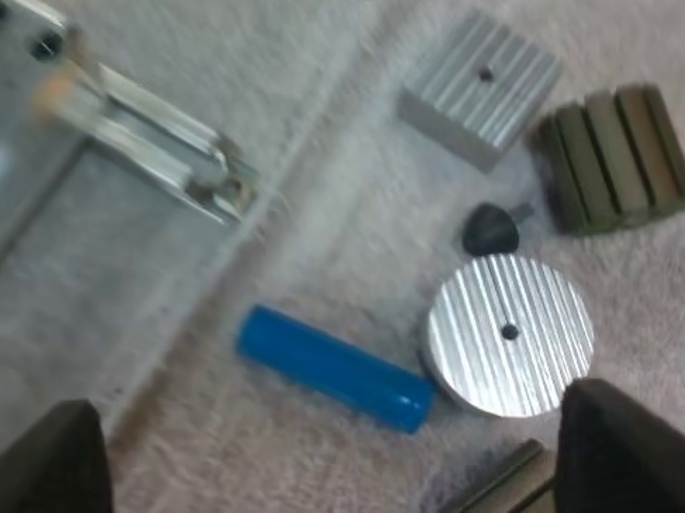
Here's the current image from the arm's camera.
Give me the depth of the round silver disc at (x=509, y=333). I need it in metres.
The camera is separated from the round silver disc at (x=509, y=333) by 0.253 m.
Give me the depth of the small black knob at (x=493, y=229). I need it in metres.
The camera is separated from the small black knob at (x=493, y=229) by 0.280 m.
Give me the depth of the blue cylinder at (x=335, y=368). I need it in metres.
The camera is separated from the blue cylinder at (x=335, y=368) by 0.264 m.
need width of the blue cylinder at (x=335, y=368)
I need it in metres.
The span of the blue cylinder at (x=335, y=368) from edge to edge is 0.016 m.
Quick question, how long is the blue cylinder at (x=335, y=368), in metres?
The longest side of the blue cylinder at (x=335, y=368) is approximately 0.063 m.
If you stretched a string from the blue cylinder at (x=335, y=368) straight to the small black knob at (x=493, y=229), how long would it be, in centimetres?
Going straight from the blue cylinder at (x=335, y=368) to the small black knob at (x=493, y=229) covers 6.9 cm.
